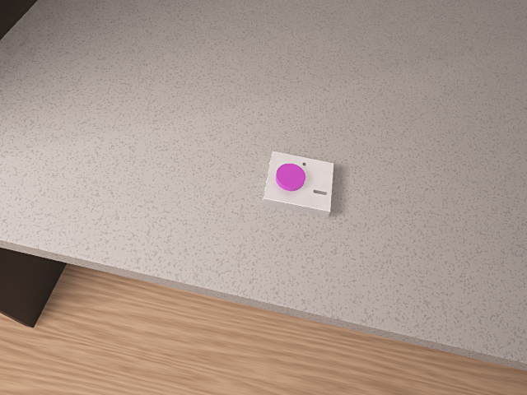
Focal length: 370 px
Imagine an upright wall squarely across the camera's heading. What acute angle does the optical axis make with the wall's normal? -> ~58 degrees
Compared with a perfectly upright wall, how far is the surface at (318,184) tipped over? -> ~90 degrees
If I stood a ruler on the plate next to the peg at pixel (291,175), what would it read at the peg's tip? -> ~7 millimetres
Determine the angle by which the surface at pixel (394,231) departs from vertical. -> ~90 degrees
